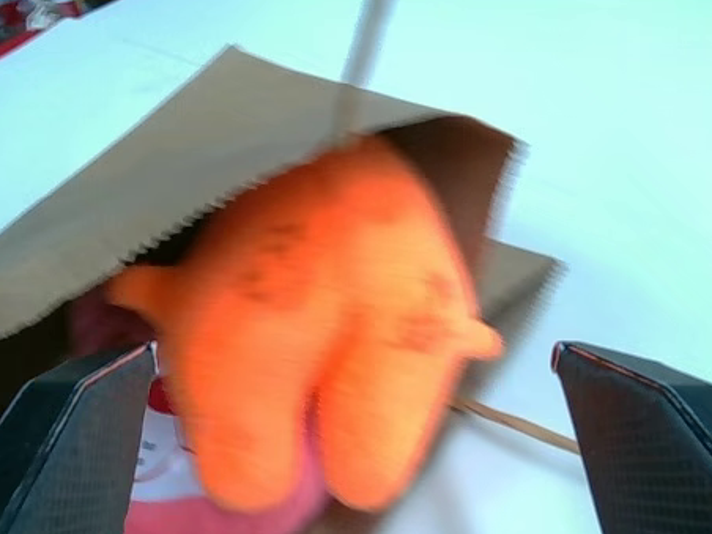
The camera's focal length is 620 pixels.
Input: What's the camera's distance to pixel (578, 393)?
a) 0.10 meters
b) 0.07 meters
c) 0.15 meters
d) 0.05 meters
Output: a
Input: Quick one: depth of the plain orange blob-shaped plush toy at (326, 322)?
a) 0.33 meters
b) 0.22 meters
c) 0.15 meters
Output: c
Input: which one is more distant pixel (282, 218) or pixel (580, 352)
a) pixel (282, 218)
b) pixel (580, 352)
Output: a
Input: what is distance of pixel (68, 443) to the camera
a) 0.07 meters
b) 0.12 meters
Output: a
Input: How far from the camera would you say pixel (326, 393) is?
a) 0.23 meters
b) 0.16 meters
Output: b
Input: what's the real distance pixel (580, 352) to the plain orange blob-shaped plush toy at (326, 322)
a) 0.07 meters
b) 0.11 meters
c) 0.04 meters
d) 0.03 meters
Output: a
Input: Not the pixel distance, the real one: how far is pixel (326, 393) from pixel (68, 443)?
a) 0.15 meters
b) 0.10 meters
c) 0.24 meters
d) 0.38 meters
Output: b
